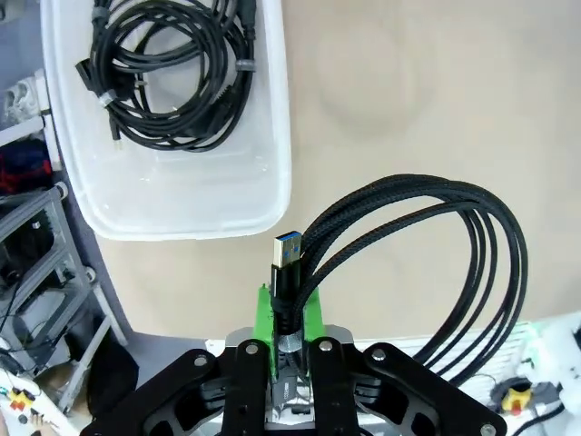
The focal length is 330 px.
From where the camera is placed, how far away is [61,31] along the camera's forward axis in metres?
0.21

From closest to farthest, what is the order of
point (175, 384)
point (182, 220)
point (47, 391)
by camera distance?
point (175, 384), point (182, 220), point (47, 391)

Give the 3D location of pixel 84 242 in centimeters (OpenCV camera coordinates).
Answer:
(-107.1, 9.5, 148.2)

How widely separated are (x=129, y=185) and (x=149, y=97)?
0.11 metres

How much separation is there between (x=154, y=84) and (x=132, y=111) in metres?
0.07

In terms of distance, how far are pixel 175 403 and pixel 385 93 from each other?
34.4 cm

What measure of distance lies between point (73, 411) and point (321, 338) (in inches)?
76.90

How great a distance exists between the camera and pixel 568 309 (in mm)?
471

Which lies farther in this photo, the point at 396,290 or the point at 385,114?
the point at 396,290

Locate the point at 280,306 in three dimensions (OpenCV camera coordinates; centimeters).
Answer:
(-0.4, 3.4, 13.4)

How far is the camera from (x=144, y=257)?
1.463 feet

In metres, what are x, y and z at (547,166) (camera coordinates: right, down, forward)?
(0.356, -0.079, 0.351)

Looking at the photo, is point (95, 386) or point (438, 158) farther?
point (95, 386)

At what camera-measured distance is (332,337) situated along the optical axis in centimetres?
11.2

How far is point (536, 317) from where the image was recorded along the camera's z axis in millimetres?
478

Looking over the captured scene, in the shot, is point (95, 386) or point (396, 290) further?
point (95, 386)

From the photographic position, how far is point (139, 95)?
0.33m

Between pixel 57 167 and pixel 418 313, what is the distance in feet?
5.21

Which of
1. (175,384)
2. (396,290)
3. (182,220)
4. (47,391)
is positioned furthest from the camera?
(47,391)

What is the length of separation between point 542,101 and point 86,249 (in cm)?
185.8

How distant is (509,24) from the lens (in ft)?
0.90

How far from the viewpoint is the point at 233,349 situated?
10.8cm

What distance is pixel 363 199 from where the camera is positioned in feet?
0.43
